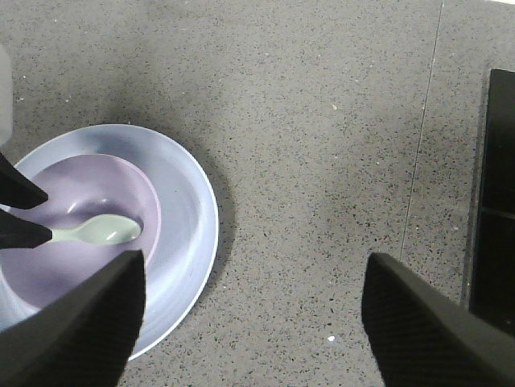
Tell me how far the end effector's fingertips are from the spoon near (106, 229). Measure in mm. About 277 millimetres.
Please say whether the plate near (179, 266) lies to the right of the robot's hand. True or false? false
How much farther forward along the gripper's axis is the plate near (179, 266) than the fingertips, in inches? Approximately 8.2 inches.
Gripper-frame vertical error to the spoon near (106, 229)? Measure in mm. Down by 99 millimetres.
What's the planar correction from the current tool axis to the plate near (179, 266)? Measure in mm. Left by 69 millimetres, down by 131 millimetres.
